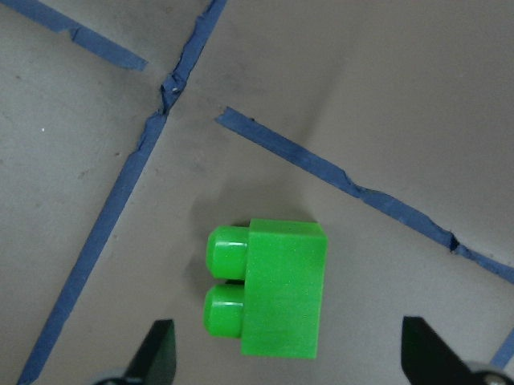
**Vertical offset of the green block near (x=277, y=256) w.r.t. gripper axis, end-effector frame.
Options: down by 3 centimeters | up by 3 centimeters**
up by 3 centimeters

